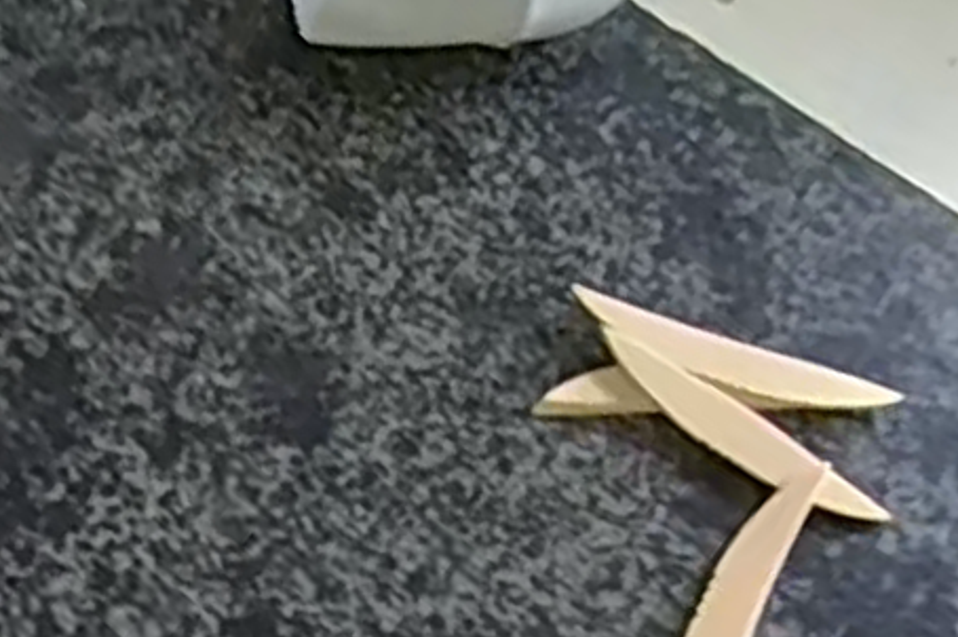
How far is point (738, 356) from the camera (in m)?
0.352
